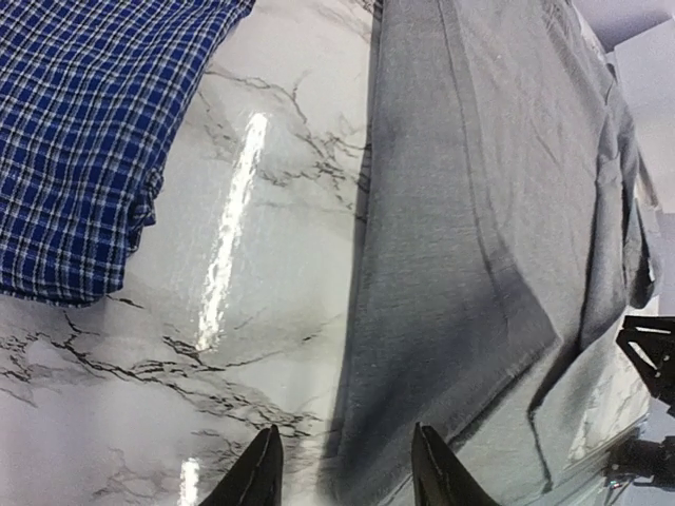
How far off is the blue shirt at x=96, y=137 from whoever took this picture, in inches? 3.0 in
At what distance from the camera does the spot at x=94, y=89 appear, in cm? 7.7 cm
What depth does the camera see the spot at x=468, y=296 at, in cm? 18.2 cm
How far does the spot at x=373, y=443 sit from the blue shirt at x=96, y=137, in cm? 15.7 cm
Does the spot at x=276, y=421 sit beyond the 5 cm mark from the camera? Yes
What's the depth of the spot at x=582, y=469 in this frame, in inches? 11.9 in
